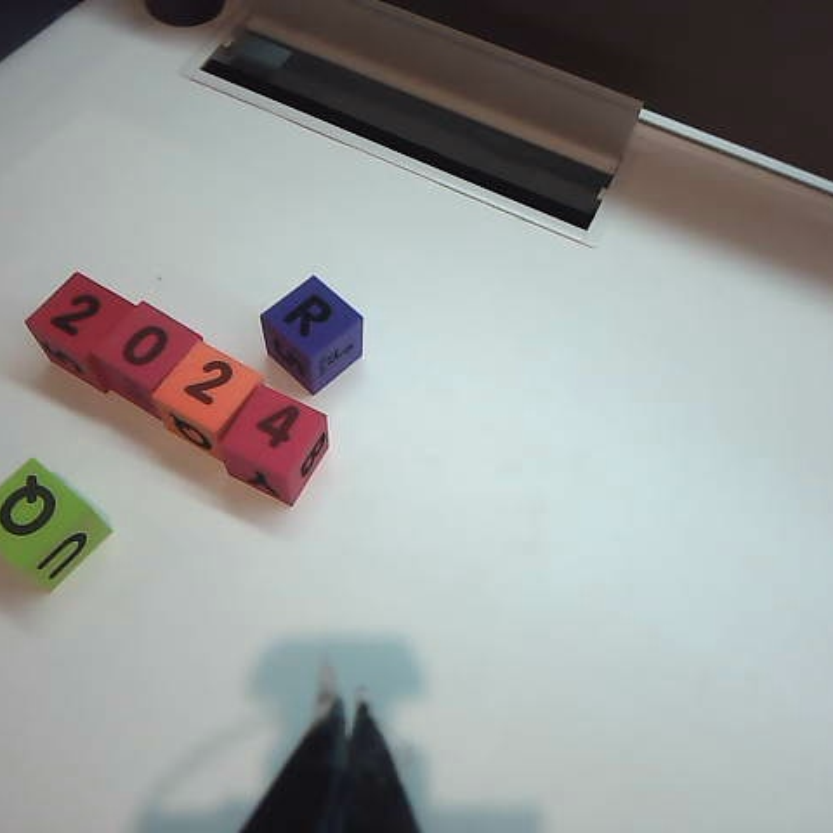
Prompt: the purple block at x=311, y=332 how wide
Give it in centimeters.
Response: About 6.7 cm across.

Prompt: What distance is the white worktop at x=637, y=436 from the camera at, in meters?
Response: 0.577 m or so.

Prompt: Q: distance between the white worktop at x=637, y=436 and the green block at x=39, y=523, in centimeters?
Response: Around 40.1 cm, point to point.

